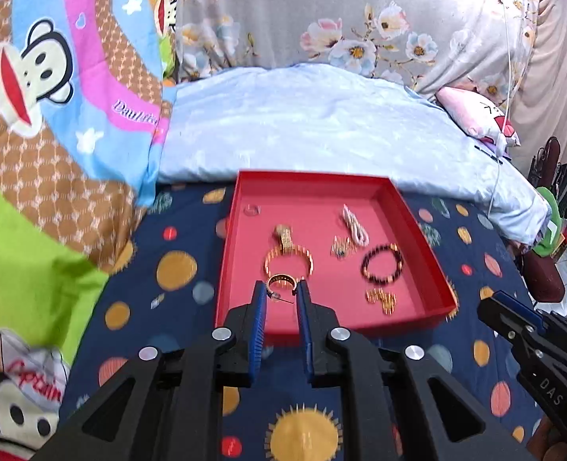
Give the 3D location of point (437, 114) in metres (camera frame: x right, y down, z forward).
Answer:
(0.705, -0.520, 0.852)

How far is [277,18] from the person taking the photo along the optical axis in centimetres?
73.3

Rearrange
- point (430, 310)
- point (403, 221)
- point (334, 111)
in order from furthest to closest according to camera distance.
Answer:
point (334, 111)
point (403, 221)
point (430, 310)

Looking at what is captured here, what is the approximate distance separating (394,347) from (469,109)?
1073mm

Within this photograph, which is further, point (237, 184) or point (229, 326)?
point (237, 184)

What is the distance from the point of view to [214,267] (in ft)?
0.943

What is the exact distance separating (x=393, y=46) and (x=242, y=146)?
3.164 ft

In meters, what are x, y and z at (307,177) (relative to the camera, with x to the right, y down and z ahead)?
(0.037, -0.081, 0.368)

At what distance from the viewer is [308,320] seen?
0.278 feet

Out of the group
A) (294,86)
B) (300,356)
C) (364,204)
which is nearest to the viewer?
(300,356)

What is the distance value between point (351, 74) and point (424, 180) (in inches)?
31.67

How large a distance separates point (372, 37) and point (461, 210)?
88.5 cm

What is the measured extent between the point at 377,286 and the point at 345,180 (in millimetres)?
176

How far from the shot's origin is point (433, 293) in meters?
0.246

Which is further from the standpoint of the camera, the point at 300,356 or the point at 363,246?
the point at 363,246

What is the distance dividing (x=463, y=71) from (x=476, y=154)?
584mm

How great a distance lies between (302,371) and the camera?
20.6 cm

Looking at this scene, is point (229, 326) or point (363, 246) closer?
point (229, 326)

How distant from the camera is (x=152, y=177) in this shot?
0.357 metres

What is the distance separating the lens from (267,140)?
0.455m

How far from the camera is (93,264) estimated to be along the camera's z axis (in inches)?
9.76

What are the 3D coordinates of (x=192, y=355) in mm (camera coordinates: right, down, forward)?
(-26, 37, 61)

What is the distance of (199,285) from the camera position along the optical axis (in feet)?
0.876
